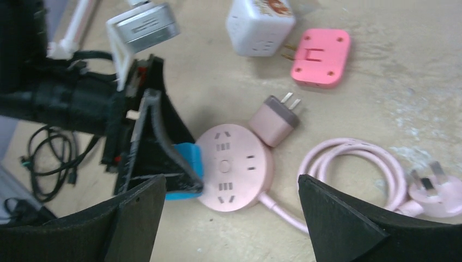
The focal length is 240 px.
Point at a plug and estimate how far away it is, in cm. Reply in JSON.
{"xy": [274, 121], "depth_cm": 25.9}
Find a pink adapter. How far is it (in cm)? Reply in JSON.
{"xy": [320, 57], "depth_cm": 26.1}
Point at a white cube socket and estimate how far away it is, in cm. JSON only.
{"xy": [260, 21], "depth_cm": 24.0}
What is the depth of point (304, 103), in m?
0.275
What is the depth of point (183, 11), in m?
0.393
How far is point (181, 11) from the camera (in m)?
0.394
